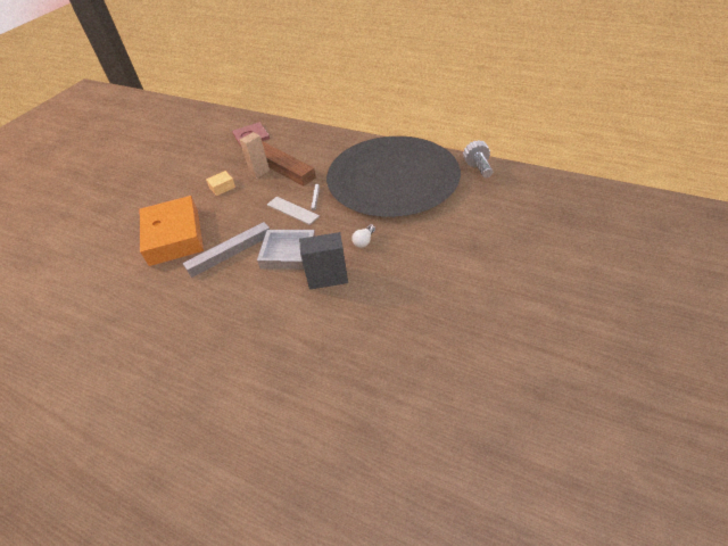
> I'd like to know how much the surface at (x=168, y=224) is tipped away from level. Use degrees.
0 deg
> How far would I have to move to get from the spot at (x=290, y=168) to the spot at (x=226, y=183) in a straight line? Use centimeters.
12.5 cm
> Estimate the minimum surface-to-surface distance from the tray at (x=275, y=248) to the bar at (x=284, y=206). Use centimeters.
3.3 cm
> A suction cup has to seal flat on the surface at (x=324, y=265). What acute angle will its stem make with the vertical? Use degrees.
90 deg
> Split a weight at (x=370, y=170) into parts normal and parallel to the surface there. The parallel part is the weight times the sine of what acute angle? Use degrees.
0 deg
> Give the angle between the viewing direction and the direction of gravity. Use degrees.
42 deg
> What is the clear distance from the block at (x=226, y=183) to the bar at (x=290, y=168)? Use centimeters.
7.5 cm
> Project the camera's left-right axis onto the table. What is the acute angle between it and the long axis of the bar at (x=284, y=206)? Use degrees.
36 deg
